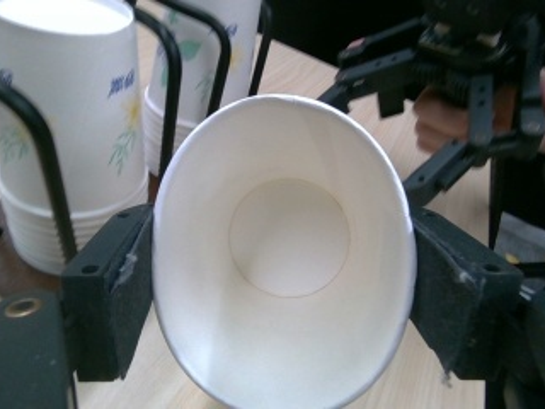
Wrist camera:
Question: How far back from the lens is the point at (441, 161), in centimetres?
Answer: 19.3 centimetres.

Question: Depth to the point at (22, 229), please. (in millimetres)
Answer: I'd estimate 165 millimetres.

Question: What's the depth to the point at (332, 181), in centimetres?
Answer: 11.0 centimetres or so.

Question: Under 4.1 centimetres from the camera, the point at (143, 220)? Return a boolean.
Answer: false

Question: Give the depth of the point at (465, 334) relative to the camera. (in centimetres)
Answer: The depth is 7.3 centimetres.

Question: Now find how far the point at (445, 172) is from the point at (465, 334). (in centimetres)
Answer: My estimate is 13.9 centimetres.

